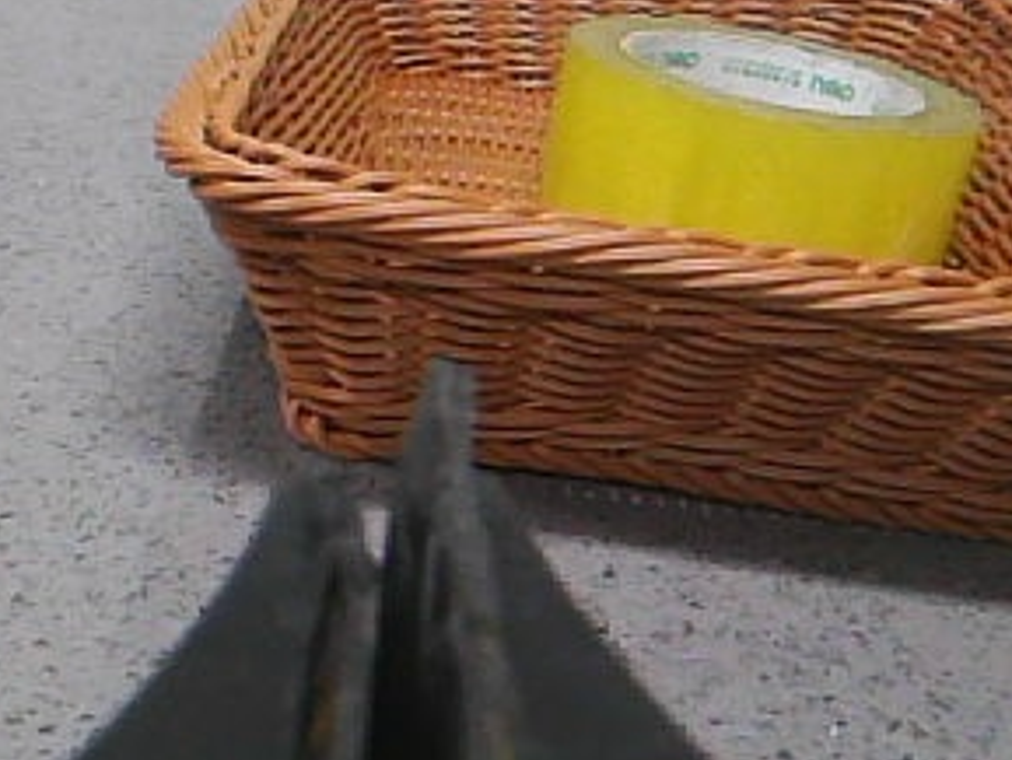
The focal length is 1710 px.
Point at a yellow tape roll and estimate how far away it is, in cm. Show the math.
Position in the image: (695, 124)
Edges: (555, 99), (963, 180)
Span in pixels = sqrt((963 - 555)^2 + (180 - 99)^2) = 416 px
Physical span: about 10.5 cm
Distance = focal length * physical span / span in pixels = 1710 * 10.5 / 416 = 43.2 cm
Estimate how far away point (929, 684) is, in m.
0.31
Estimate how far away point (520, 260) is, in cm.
30.5
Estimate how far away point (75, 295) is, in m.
0.42
